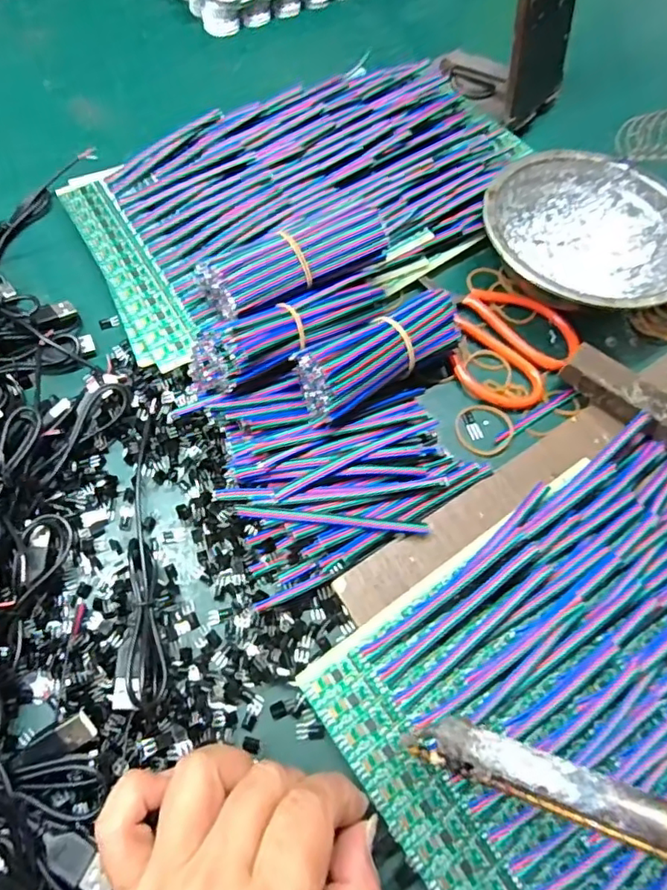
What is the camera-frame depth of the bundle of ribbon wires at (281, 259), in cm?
33.8
